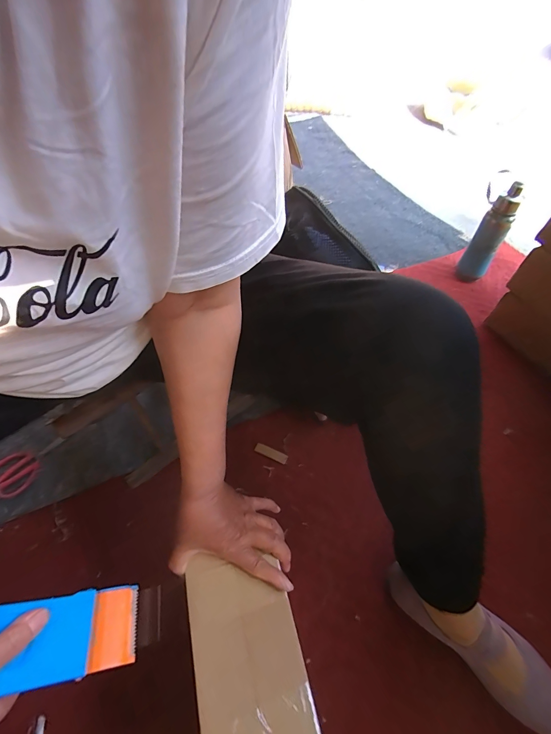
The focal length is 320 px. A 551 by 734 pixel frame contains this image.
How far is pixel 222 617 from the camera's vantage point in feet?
1.094

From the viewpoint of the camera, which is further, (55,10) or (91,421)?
(91,421)

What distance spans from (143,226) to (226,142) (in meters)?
0.062

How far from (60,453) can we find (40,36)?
680mm

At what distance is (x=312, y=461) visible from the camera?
2.005 ft

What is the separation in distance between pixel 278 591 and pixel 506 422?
0.559 meters

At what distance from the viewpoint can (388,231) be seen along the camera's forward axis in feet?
3.601

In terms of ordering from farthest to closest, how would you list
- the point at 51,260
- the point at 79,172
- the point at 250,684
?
1. the point at 250,684
2. the point at 51,260
3. the point at 79,172

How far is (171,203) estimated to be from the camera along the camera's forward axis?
0.169 m

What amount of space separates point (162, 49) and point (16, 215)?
9.7 cm

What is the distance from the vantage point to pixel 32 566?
0.553 meters

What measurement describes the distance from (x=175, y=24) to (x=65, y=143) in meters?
0.062

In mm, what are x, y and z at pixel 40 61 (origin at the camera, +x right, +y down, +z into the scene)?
(-86, -111, 118)

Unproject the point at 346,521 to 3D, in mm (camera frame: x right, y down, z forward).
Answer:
(122, 266, 556)

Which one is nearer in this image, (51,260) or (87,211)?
(87,211)

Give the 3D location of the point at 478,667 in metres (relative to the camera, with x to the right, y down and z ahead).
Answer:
(0.256, 0.380, 0.408)

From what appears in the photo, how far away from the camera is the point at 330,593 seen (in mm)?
506

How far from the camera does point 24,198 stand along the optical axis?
0.484ft

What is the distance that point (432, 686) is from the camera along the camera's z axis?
0.422 meters

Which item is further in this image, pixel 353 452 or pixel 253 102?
pixel 353 452

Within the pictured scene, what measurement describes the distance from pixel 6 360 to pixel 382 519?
0.546 metres

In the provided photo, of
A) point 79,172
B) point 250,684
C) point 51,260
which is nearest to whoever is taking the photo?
point 79,172

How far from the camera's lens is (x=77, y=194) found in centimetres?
14.8
